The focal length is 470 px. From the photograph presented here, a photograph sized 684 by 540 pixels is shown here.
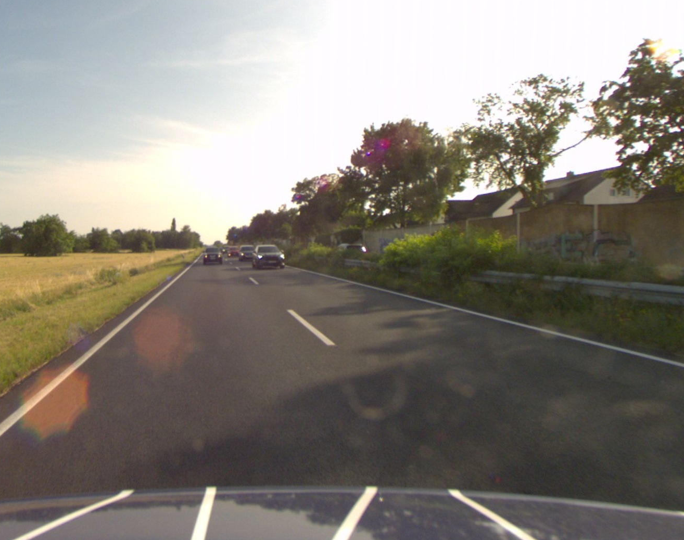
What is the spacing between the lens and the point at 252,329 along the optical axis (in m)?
9.30

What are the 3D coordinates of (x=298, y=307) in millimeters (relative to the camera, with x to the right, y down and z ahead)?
(-1275, 978, 12641)

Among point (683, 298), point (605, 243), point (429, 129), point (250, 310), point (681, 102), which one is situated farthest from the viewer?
point (429, 129)

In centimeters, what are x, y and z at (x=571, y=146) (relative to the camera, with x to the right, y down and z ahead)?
(1556, -896, 3973)

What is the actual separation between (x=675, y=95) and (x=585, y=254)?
26.1 feet

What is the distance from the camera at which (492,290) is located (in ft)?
45.6

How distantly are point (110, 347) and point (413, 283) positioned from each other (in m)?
11.5

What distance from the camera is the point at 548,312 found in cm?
1079

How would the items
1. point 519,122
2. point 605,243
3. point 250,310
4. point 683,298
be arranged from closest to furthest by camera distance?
point 683,298 < point 250,310 < point 605,243 < point 519,122

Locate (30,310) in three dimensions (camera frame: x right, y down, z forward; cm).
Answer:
(-1129, 154, 1509)

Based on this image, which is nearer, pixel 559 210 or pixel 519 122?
pixel 559 210

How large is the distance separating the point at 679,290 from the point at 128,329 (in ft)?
30.9

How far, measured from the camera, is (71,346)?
721 cm

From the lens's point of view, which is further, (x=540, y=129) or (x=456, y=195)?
(x=456, y=195)

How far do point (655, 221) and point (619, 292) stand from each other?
17.6 metres

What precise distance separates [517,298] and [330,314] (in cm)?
416

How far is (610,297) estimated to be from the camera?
33.5 feet

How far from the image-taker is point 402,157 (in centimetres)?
5728

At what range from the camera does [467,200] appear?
85.1 m

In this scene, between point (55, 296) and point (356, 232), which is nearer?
point (55, 296)

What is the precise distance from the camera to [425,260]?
616 inches

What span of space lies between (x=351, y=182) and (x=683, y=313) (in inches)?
2169

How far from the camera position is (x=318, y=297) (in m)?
14.9
